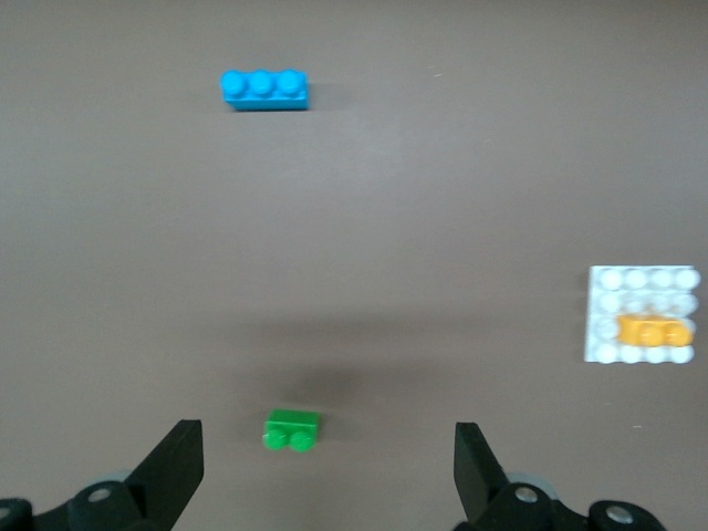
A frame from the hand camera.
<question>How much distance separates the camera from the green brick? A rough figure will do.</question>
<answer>approx. 535 mm</answer>
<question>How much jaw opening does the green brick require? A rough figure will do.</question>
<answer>approx. 48 mm</answer>
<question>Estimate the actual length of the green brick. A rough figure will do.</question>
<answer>approx. 67 mm</answer>
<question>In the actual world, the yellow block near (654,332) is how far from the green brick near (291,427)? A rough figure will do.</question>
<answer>approx. 458 mm</answer>
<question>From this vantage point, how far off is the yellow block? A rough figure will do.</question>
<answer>approx. 512 mm</answer>
